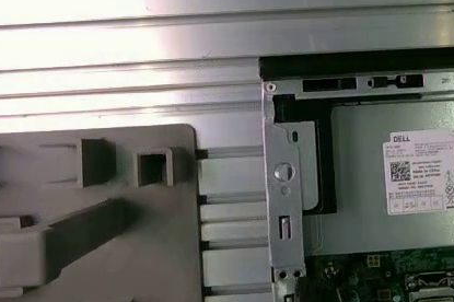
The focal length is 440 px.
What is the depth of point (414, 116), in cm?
22.5
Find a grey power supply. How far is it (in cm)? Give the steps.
Pixel: (439, 186)
Endpoints: (424, 98), (435, 246)
Size in pixels = sqrt((435 - 424)^2 + (246 - 98)^2) = 148 px
True size ≈ 7.7 cm
Distance from the camera = focal length * true size / size in pixels = 440 * 7.7 / 148 = 22.9 cm
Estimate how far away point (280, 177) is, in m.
0.210
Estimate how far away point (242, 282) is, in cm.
37.6
